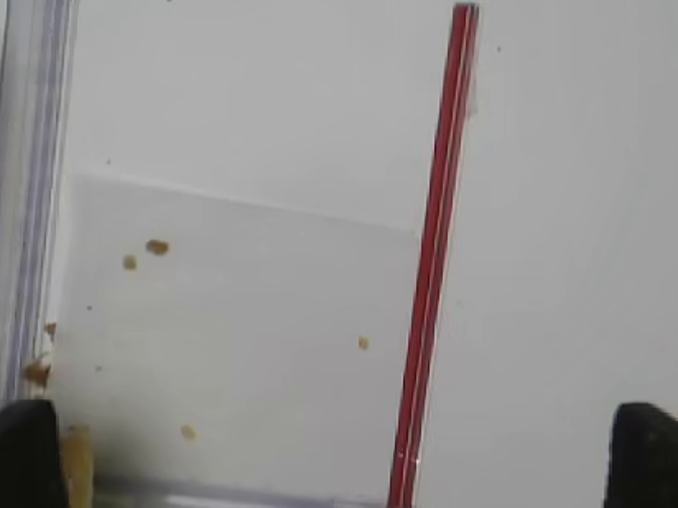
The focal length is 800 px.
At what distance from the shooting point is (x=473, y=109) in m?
0.331

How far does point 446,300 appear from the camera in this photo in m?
0.337

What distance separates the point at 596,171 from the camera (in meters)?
0.334

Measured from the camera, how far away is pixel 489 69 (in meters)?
0.330

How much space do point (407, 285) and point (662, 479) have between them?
235 mm

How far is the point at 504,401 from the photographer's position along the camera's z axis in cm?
34.1

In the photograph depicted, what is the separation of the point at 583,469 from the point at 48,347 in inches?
9.06

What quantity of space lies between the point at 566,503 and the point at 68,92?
0.270m

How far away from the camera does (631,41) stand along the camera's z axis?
330 mm

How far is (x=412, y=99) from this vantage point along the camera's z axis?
1.084 feet

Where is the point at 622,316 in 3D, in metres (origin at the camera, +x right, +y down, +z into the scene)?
(0.119, 0.026, 0.339)

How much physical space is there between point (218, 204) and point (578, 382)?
0.553 feet

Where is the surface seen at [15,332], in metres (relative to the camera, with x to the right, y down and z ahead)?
(-0.133, 0.032, 0.332)

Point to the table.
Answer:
(664, 120)

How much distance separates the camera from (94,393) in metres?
0.337
